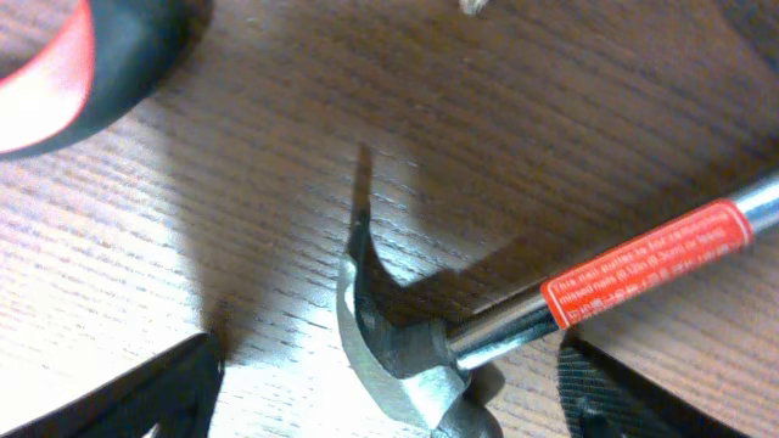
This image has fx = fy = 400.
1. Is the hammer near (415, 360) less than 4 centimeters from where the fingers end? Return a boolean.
true
